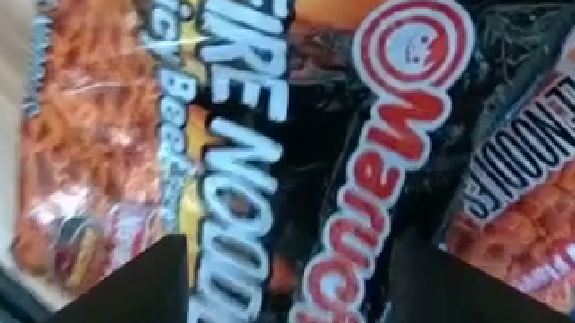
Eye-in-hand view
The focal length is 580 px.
- Depth reading at the surface at (315, 173)?
- Close to 114 mm.
- Find the distance between the dark packet seen at (250, 106) and the surface at (400, 152).
- Looks like 30 mm.
- How far away does the dark packet seen at (250, 106) sit from the point where this was shot?
- The depth is 113 mm.
- how much deeper in the frame is the surface at (9, 270) than the surface at (552, 109)
- 79 mm more distance.
- How far into the scene is the surface at (277, 195), counting from the camera?
- Close to 118 mm.
